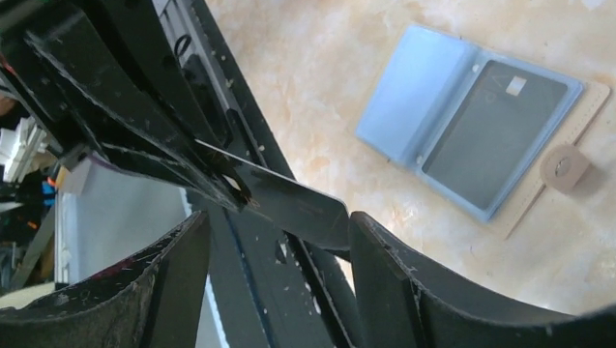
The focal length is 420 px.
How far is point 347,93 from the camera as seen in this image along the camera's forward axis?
1.222 ft

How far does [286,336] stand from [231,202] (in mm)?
192

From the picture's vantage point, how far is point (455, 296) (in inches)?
3.11

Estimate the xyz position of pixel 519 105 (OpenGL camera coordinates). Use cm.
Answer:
(12.8, 4.1, -25.6)

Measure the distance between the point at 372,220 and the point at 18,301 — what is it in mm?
1582

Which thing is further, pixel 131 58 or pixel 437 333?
pixel 131 58

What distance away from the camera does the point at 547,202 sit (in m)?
0.24

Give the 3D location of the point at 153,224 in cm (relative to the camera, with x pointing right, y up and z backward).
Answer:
(-21.6, -7.1, -57.6)

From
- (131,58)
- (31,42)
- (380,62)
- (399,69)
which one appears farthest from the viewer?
(380,62)

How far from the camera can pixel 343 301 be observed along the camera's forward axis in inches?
12.98

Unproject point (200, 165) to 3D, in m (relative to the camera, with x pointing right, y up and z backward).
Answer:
(-0.052, 0.004, -0.200)

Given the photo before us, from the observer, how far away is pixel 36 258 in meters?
3.05

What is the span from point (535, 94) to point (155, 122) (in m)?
0.21

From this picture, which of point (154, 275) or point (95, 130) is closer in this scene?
point (154, 275)

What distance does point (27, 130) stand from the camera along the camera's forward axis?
1.21m

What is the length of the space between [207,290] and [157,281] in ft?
1.26

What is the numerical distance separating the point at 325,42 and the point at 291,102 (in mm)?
69

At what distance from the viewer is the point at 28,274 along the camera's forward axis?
10.133 feet

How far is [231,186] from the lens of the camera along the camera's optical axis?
211 mm

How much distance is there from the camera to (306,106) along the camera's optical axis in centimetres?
40.9

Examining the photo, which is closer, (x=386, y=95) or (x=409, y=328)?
(x=409, y=328)

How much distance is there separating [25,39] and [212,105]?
0.38 m

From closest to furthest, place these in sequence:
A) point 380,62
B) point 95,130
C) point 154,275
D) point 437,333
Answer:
point 437,333 → point 154,275 → point 95,130 → point 380,62
